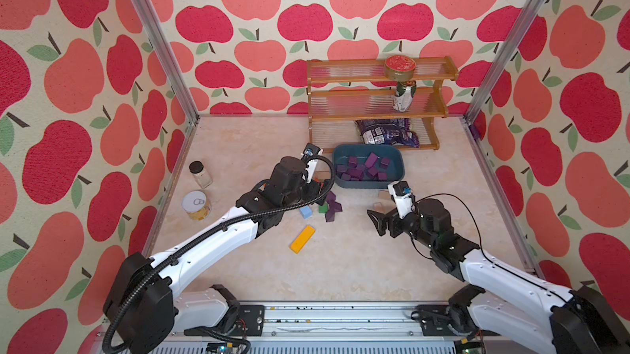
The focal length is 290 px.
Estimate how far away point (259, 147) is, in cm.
112.9
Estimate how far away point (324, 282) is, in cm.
82.1
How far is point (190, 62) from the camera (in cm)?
107.2
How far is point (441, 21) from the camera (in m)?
0.965
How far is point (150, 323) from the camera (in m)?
0.400
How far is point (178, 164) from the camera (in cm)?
113.7
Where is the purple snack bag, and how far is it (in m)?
(372, 131), 1.086 m
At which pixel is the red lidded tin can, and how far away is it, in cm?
(401, 68), 90.5 cm
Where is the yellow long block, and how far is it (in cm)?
(306, 234), 90.3 cm
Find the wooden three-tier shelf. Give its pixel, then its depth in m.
(351, 102), 1.211 m
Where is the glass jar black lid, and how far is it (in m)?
(197, 168), 0.944 m
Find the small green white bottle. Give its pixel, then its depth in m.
(404, 92), 0.960 m
